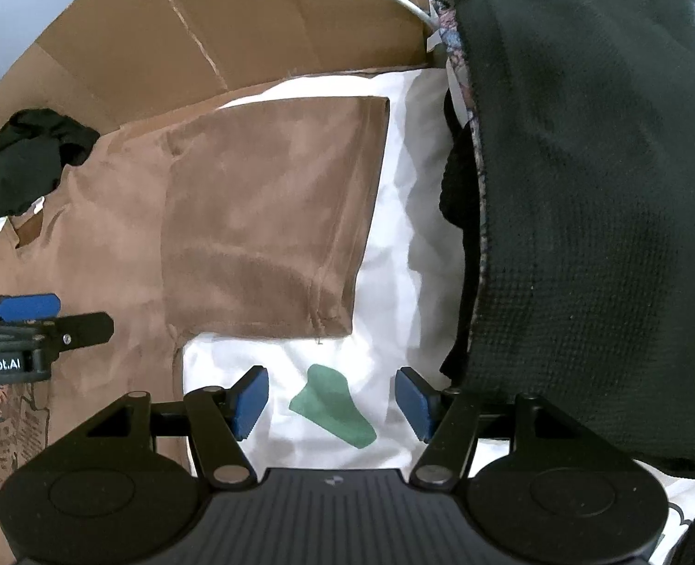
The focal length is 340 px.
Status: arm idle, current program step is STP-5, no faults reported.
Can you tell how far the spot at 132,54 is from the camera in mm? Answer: 284
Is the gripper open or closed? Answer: The gripper is open.
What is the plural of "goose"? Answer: The plural of "goose" is "geese".
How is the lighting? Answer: Bright and fairly even, with soft shadows.
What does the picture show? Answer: A black gripper with blue-grey fingertips is over a white surface with brown fabric, a black textured item, a green patch and cardboard around it.
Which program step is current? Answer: The current program step is STP-5.
